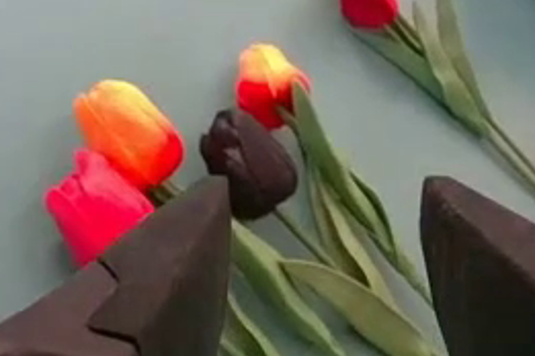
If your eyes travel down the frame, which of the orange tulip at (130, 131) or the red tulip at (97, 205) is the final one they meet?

the red tulip

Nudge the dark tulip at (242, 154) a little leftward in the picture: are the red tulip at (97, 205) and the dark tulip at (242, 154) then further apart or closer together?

closer together

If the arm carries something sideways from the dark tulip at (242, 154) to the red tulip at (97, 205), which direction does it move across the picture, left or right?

left

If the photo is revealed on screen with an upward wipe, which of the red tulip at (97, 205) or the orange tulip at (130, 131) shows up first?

the red tulip

